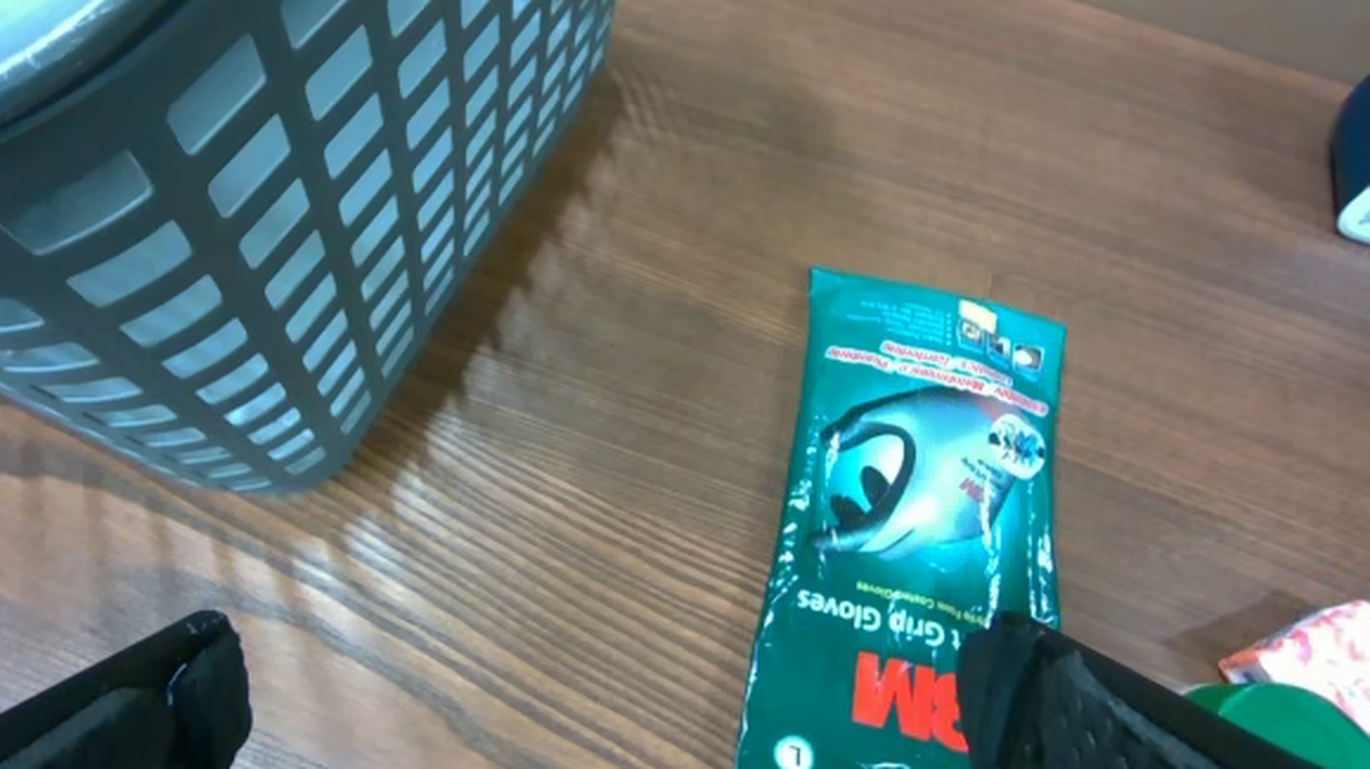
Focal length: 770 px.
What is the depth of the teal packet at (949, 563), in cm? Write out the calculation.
Real span ≈ 12.8 cm
Edge pixels: (780, 536), (1053, 580)
Span in pixels = √((1053 − 780)² + (580 − 536)²) = 277 px
Distance = focal length × real span / span in pixels = 770 × 12.8 / 277 = 35.6 cm
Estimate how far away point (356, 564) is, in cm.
35.2
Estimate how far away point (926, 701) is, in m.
0.322
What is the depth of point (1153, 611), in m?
0.364
